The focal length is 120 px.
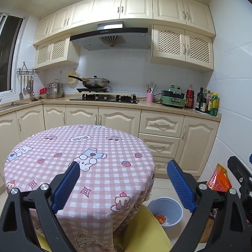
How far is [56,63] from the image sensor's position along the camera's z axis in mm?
1401

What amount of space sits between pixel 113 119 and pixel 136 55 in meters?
0.980

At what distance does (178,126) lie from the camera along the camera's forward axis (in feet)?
3.385

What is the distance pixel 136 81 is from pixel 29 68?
1747 millimetres

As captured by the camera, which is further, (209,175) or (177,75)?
(177,75)

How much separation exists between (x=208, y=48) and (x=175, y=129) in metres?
1.092

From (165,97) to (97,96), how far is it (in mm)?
707

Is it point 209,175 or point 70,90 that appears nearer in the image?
point 209,175

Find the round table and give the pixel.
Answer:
[48,155]

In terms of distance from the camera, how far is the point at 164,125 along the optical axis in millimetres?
1056

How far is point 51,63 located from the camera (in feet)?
4.363

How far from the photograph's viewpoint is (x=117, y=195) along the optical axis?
0.229m

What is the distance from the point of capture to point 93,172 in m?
0.299

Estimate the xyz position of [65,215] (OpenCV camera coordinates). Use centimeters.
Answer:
(-11.3, 16.7, 15.4)

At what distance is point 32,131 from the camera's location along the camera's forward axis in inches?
43.48

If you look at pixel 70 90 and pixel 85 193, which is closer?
pixel 85 193

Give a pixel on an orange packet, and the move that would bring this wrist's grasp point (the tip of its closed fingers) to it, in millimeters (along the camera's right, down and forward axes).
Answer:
(219,179), offset (795, 403, 571)

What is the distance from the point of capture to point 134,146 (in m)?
0.461

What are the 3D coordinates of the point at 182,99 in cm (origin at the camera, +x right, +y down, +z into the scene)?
(57.2, -27.0, 108.5)
